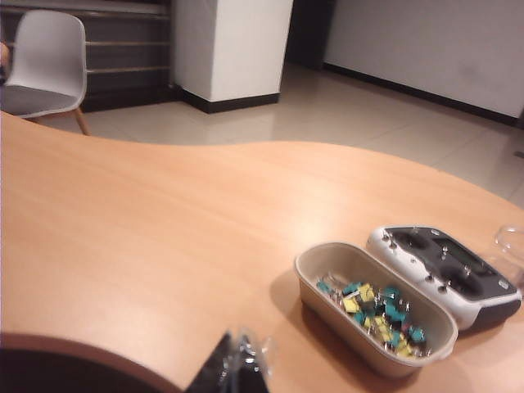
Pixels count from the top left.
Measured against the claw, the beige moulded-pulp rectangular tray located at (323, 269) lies right.
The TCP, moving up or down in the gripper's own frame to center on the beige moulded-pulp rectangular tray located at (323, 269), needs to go 0.245 m down.
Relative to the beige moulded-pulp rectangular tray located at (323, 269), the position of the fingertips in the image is lower.
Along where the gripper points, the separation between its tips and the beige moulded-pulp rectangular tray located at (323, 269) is 0.322 m.
